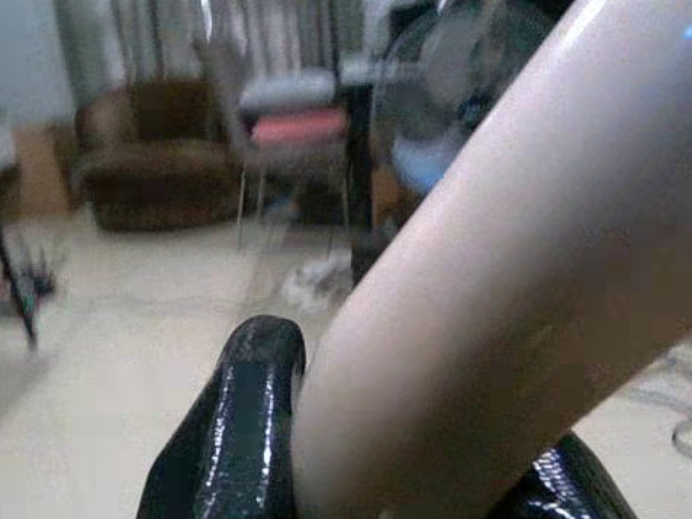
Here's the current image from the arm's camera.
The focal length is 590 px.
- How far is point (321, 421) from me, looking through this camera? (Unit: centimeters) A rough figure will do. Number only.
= 6
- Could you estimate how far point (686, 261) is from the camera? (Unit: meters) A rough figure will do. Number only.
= 0.06
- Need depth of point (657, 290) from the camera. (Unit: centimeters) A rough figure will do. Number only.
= 6
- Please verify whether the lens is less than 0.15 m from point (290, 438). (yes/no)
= Yes
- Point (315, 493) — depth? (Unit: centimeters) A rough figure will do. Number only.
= 6
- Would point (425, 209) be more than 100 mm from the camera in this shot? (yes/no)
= No
